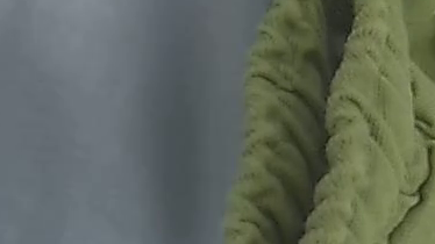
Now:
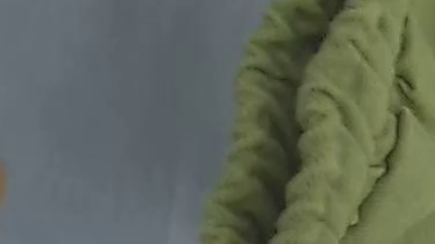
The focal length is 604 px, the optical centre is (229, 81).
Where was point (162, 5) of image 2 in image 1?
out of view
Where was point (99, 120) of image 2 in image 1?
out of view
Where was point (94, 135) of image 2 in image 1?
out of view
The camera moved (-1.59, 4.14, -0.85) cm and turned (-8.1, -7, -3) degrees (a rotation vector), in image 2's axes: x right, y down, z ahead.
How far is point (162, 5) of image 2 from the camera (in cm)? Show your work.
Same point in image 1: out of view, so can't triangulate
Estimated depth ≈ 12.2 cm
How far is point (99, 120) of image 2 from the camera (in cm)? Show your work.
Same point in image 1: out of view, so can't triangulate
Estimated depth ≈ 11.5 cm
